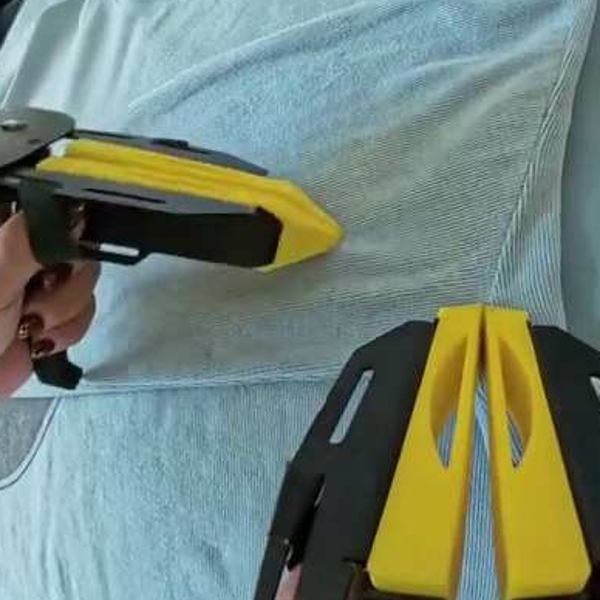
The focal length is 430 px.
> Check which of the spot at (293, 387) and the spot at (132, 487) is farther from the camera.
The spot at (132, 487)
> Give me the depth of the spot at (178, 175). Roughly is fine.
About 0.21 metres
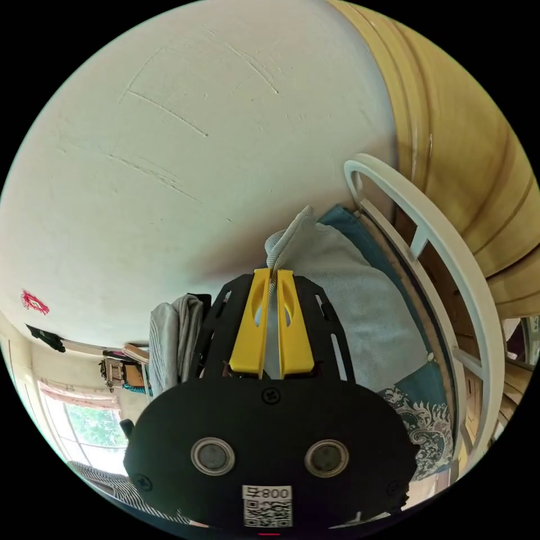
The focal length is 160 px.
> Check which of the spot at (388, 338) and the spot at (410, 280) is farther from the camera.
The spot at (410, 280)
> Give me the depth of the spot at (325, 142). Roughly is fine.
About 0.25 metres
